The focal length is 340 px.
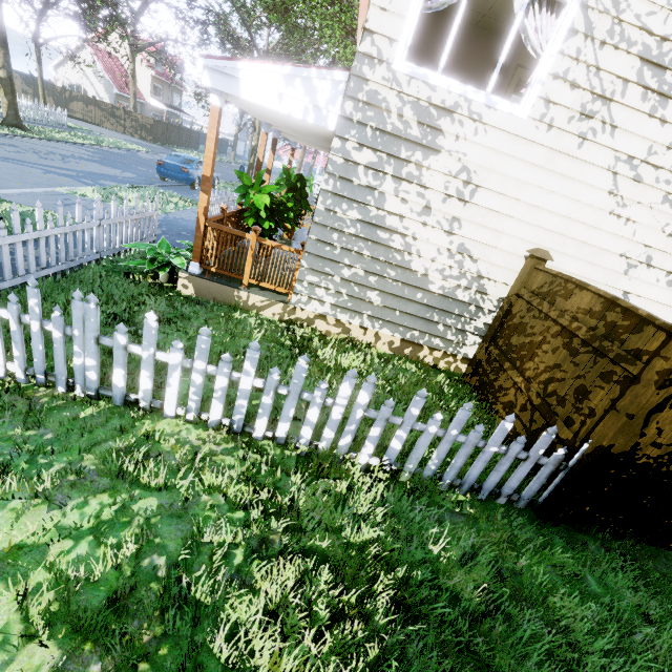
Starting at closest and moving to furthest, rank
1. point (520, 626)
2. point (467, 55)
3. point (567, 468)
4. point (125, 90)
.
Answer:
point (520, 626) < point (567, 468) < point (467, 55) < point (125, 90)

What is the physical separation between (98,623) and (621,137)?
7600mm

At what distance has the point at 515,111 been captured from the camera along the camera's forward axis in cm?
469

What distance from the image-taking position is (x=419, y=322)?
610cm

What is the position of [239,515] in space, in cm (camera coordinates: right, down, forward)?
(-78, 146, 273)

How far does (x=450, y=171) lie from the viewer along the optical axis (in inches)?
198

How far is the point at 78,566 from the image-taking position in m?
2.14

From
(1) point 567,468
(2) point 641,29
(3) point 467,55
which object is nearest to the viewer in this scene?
(1) point 567,468

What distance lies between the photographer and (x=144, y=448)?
9.73 ft

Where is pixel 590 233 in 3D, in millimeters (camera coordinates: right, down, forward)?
(4053, -1629, 5348)

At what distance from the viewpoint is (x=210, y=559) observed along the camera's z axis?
2.39m

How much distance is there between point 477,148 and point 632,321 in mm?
3133

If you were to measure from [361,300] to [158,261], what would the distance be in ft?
11.8

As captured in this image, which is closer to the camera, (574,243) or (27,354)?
(27,354)

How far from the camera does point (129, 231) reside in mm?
6785

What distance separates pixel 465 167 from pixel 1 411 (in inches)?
243

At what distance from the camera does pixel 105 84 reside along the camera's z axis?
3469cm

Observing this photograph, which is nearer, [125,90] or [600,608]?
[600,608]

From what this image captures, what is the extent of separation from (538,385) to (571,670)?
2889 millimetres

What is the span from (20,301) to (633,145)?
28.3ft

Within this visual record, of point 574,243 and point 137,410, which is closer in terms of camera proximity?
point 137,410

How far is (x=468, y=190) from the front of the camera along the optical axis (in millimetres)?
5145

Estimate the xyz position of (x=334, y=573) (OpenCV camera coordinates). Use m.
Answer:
(-0.01, 1.69, 2.39)
